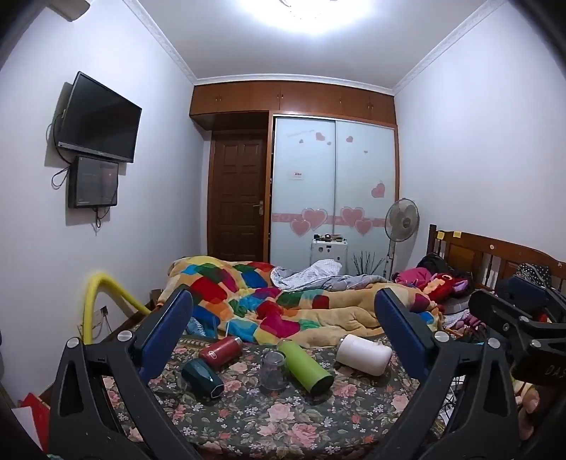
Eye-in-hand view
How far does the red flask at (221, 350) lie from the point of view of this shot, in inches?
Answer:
Approximately 18.6 in.
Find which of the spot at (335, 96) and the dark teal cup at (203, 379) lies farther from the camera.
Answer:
The spot at (335, 96) is deeper.
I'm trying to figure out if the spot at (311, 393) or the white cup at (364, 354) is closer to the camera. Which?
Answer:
Closer: the spot at (311, 393)
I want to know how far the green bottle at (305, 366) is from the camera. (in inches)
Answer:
Roughly 16.5 in.
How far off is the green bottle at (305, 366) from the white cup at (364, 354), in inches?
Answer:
~5.8 in
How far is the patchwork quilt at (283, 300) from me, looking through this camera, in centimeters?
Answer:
102.4 cm.
